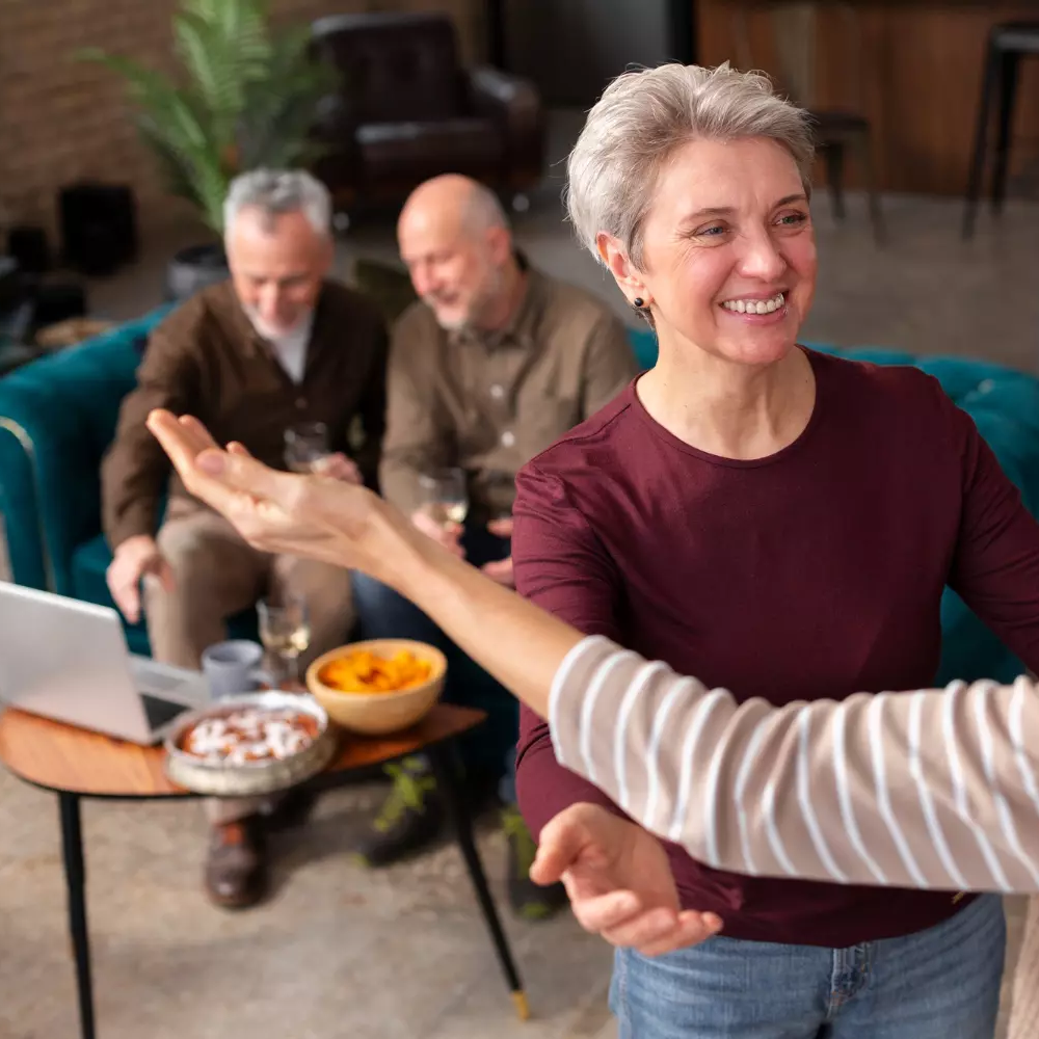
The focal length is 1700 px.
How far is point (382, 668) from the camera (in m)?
2.774
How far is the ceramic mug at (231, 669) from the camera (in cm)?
281.8
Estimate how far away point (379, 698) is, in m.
2.676
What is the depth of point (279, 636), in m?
2.803
